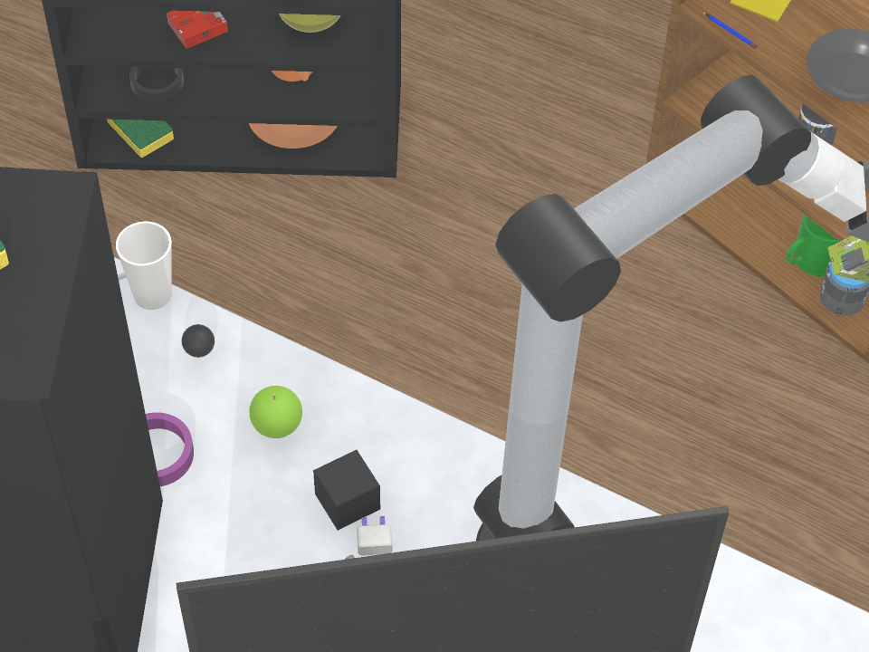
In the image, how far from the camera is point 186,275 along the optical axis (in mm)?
3471

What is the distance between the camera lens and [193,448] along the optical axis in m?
2.455

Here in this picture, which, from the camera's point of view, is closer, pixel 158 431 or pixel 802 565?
pixel 158 431

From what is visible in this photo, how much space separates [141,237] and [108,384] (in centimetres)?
55.3

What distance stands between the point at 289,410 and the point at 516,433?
1.379 ft

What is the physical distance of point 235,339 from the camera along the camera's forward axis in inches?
100.82

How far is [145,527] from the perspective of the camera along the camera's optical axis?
90.75 inches

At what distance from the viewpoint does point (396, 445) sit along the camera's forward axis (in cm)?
247.2

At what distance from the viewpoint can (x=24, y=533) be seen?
6.412ft

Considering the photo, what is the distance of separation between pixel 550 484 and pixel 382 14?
1.286 meters

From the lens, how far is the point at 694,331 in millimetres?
3418

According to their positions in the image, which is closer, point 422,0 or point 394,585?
point 394,585

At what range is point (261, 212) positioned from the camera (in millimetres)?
3555

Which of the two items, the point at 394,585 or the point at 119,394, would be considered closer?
the point at 394,585

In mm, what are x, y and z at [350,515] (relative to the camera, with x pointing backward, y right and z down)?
(-2389, -102, 231)

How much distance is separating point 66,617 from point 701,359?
1562 millimetres

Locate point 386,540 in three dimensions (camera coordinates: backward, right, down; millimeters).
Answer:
(-2366, -57, 259)

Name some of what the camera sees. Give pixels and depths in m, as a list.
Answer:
- cup (147, 263): 2.583 m
- box (347, 489): 2.366 m
